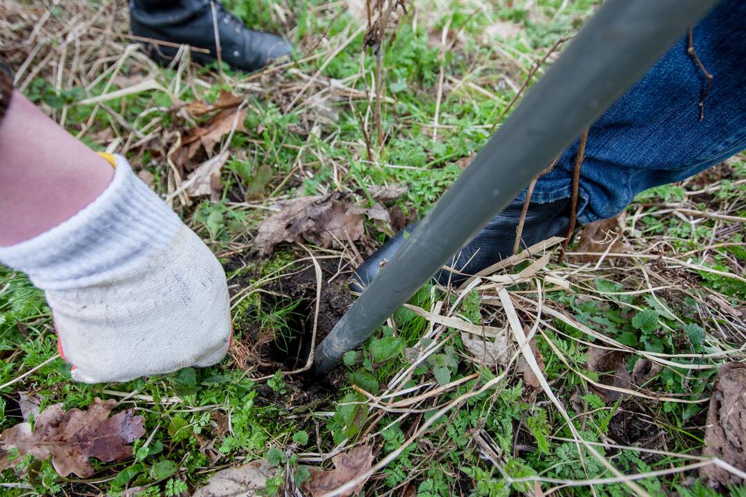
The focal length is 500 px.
Input: What's the physical length of the brown oak leaf at 315,222 in cm? Digits only.
Output: 15.0
